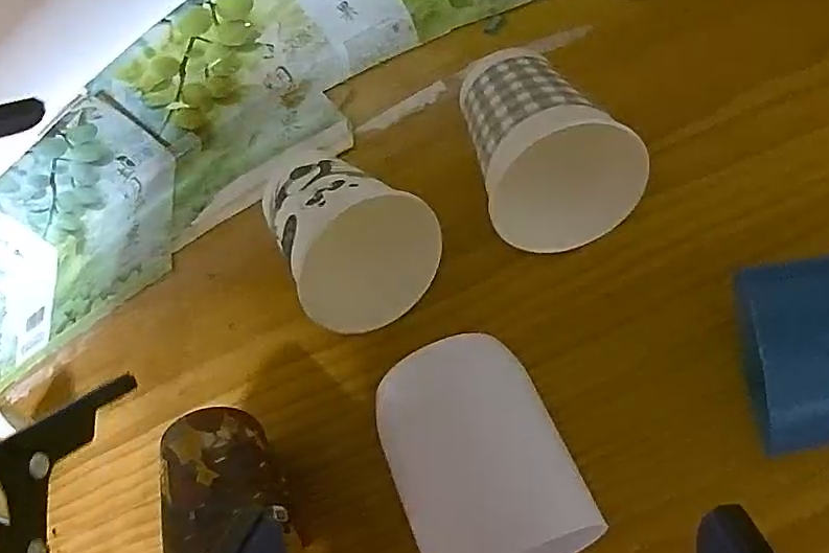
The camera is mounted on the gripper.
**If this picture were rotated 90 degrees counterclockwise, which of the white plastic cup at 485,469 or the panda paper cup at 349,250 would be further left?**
the panda paper cup

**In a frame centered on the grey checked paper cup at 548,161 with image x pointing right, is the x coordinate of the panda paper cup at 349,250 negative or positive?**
negative

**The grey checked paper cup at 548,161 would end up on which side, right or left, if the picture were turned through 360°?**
right

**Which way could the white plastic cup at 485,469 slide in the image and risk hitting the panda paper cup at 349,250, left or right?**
left

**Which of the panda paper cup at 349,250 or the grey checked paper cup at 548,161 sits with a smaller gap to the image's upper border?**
the grey checked paper cup

